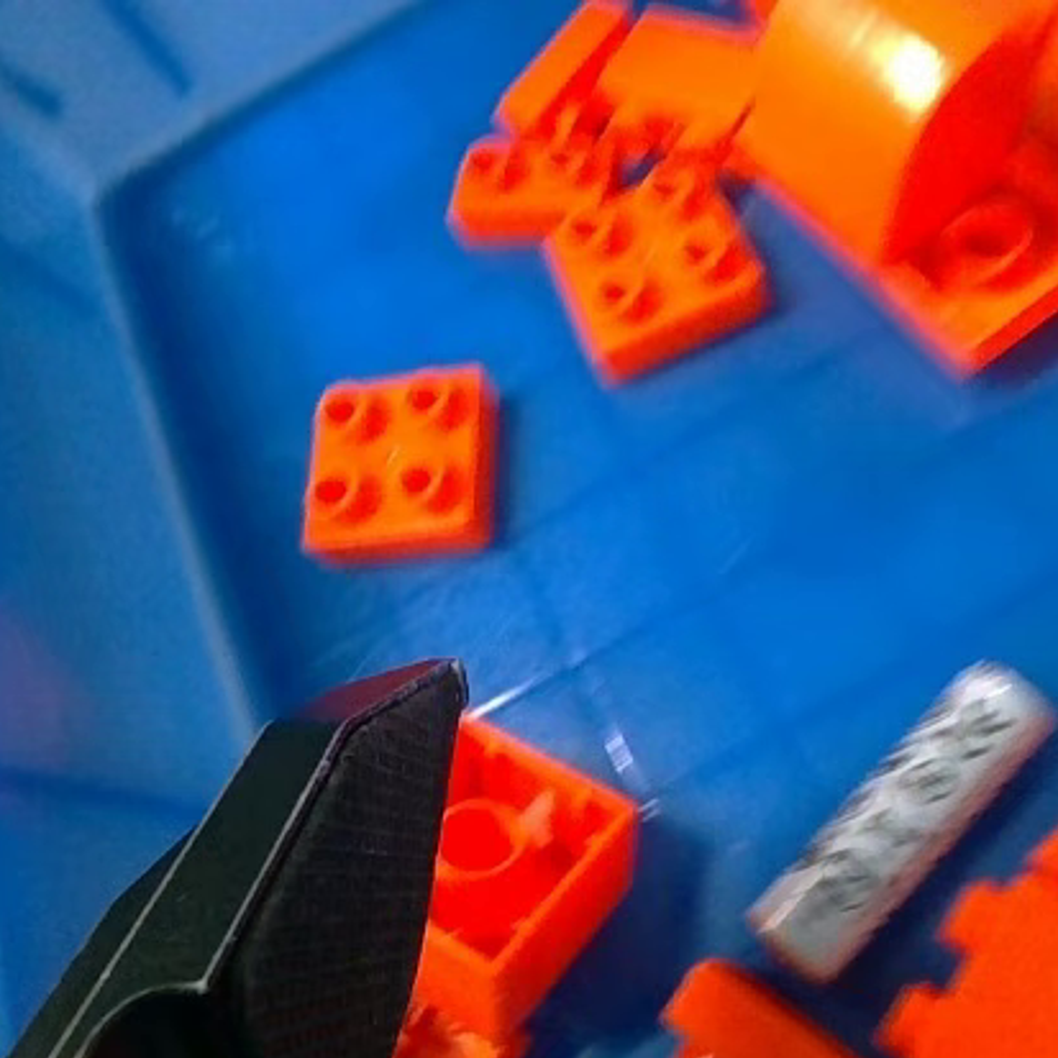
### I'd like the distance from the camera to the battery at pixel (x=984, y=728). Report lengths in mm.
136 mm

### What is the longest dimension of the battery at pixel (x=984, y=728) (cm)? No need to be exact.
5 cm

